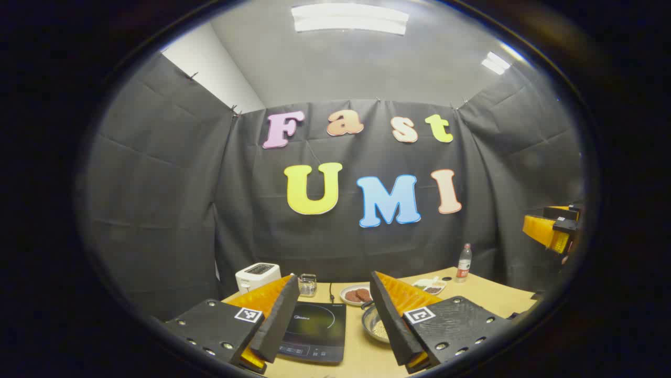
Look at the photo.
**Question:** Is the spot at pixel [410, 149] nearer than 600 mm to the camera or not?
**Answer:** No.

**Question:** Hey, which is nearer the camera, the spot at pixel [308, 79] or the spot at pixel [399, 137]? Reply in plain English.
**Answer:** It looks like the spot at pixel [399, 137] is nearer.

**Question:** Check if the spot at pixel [381, 85] is closer to camera than the spot at pixel [276, 163].
**Answer:** No.

**Question:** ok so the spot at pixel [280, 195] and the spot at pixel [253, 86], which one is further away from the camera in this shot
Reply in plain English.
**Answer:** Looks like the spot at pixel [253, 86].

**Question:** How far would I have to move to get from the spot at pixel [399, 137] to the spot at pixel [410, 149] in a straight line? Reply in plain English.
**Answer:** Somewhere around 127 mm.

**Question:** The spot at pixel [276, 163] to the spot at pixel [280, 195], how far? Reply in plain English.
**Answer:** About 255 mm.

**Question:** Distance between the spot at pixel [253, 86] and the spot at pixel [308, 79] please
Reply in plain English.
**Answer:** ~935 mm

